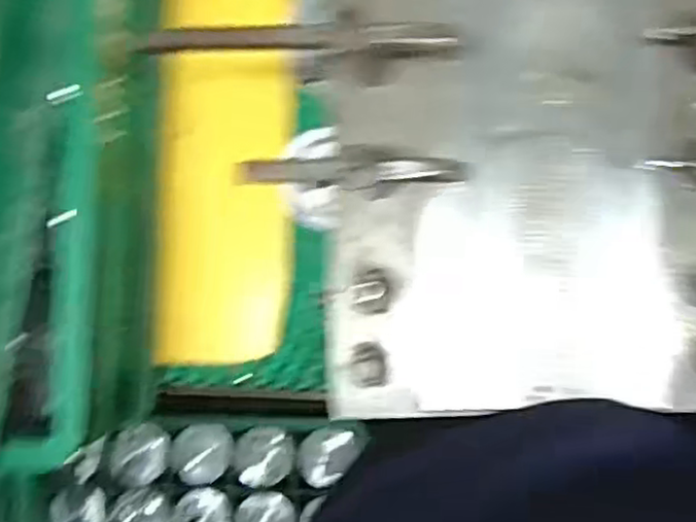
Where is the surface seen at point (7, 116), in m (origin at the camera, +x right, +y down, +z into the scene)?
(-0.184, -0.080, 0.431)

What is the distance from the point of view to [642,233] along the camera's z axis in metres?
0.333

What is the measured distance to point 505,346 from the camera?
35.7 cm

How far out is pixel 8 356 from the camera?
0.458 meters

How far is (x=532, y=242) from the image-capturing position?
354mm

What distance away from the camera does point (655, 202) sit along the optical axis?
1.090 feet

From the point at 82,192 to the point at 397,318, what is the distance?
0.709 feet

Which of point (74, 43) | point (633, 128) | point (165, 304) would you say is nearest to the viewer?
point (633, 128)

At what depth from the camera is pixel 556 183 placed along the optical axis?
1.143 feet

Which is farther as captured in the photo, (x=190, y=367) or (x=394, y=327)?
(x=190, y=367)

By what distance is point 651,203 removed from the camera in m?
0.333

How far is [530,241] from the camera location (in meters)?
0.354

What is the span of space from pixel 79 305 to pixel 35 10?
6.67 inches

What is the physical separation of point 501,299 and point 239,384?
259 millimetres

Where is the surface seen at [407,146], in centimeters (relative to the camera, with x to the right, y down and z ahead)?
(3.5, -6.2, 38.4)

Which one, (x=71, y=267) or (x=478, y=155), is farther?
(x=71, y=267)

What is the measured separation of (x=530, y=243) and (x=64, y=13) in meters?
0.303

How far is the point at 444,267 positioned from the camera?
14.44 inches

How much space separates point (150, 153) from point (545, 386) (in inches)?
13.33

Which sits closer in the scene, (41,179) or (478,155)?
(478,155)

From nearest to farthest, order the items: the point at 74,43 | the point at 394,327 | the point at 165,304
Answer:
the point at 394,327 < the point at 74,43 < the point at 165,304

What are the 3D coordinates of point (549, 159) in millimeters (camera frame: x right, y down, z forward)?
(104, -52, 350)

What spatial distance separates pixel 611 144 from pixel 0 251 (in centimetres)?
34.7
